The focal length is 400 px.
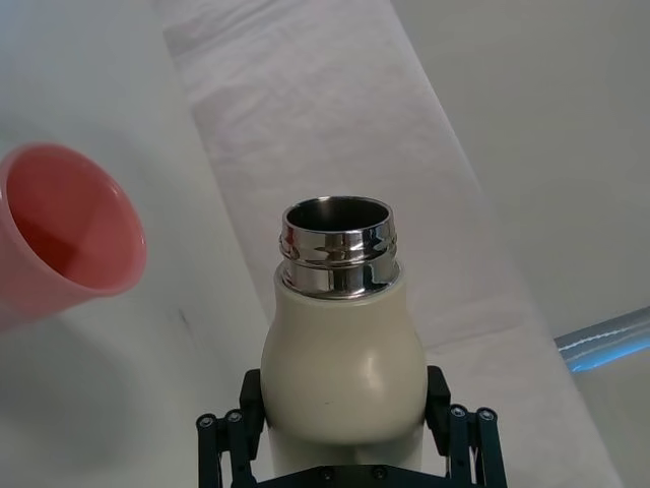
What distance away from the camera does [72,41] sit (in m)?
0.351

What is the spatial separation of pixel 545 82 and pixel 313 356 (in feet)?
2.657

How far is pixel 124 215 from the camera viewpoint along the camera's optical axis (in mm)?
191

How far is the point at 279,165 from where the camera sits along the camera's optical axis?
569mm

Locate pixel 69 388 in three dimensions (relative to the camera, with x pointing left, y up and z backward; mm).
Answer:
(142, -76, -217)

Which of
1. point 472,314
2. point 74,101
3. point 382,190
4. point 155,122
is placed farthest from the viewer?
point 382,190

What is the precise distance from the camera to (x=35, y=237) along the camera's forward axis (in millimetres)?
191

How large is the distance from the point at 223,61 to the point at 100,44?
0.233m

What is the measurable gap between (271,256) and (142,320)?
28.0 cm

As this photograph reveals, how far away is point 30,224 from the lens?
18.7 cm

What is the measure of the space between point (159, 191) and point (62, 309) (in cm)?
23.8

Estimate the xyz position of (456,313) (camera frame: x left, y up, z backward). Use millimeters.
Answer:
(-159, -79, -498)

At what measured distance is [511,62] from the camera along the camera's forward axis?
76.4cm

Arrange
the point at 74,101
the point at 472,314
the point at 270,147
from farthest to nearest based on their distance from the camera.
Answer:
the point at 270,147 → the point at 472,314 → the point at 74,101

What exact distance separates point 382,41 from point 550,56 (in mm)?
405

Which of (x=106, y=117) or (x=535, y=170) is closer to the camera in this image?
(x=106, y=117)

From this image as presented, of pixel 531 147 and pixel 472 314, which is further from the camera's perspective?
pixel 531 147

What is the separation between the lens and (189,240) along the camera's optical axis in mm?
398

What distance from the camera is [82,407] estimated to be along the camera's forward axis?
220mm

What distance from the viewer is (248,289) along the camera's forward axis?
1.568ft

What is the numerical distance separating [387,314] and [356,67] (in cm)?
49.5

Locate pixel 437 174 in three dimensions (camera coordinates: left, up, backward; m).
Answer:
(-0.141, 0.098, -0.518)
